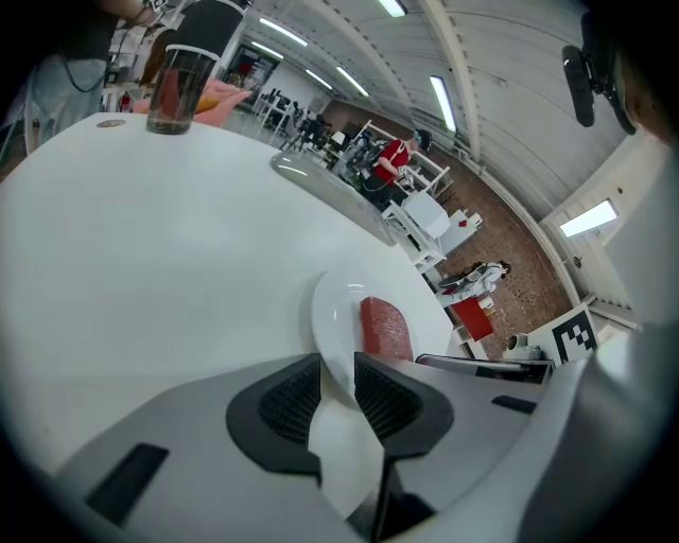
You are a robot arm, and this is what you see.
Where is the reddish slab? The reddish slab is on the white plate.
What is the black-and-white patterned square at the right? It is a printed square marker, like those used for camera tracking.
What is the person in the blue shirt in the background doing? The shirt is red, not blue.
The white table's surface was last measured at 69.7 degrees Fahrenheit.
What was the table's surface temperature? The table's surface was measured at 69.7 degrees Fahrenheit.
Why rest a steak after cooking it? So it keeps its juices.
what depth is the spot at pixel (x=271, y=243) at
In centimeters, please. Leave out the unit. 15.3
